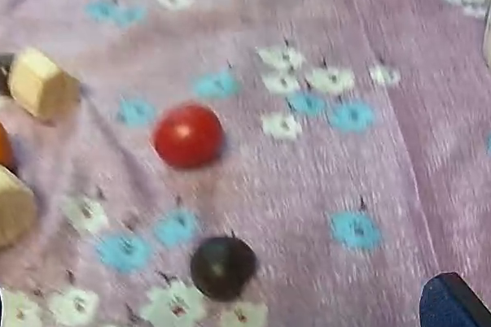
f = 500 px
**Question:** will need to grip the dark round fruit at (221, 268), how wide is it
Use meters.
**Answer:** It's about 0.024 meters across.

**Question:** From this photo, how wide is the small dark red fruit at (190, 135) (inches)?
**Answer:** That'd be about 1.3 inches.

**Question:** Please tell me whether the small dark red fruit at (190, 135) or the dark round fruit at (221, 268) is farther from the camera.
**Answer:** The small dark red fruit is deeper.

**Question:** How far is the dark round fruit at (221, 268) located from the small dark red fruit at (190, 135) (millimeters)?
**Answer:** It comes to 67 millimeters.

